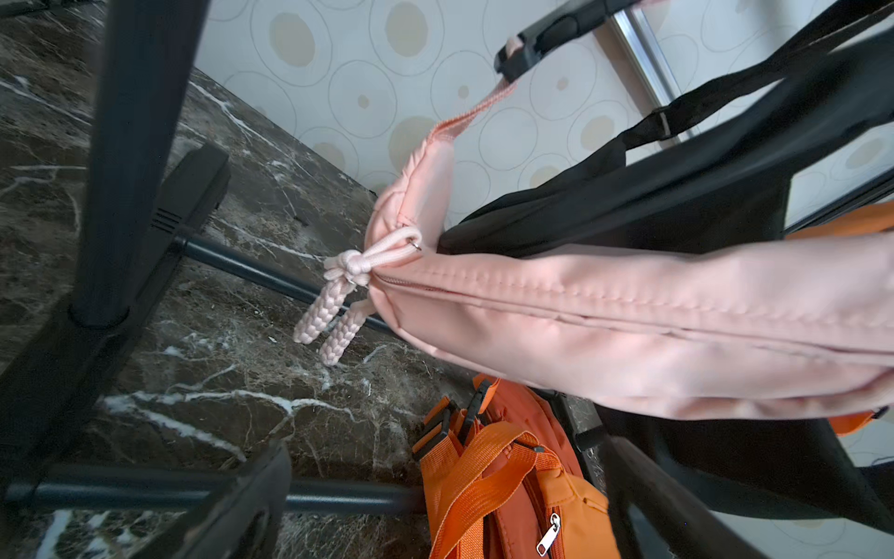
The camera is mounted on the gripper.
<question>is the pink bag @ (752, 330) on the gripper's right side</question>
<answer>Yes</answer>
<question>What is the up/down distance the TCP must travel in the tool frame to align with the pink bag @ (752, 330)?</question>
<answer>Shift 2.7 cm up to line up.</answer>
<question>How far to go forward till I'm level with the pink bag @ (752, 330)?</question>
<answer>The pink bag @ (752, 330): 2.2 cm.</answer>
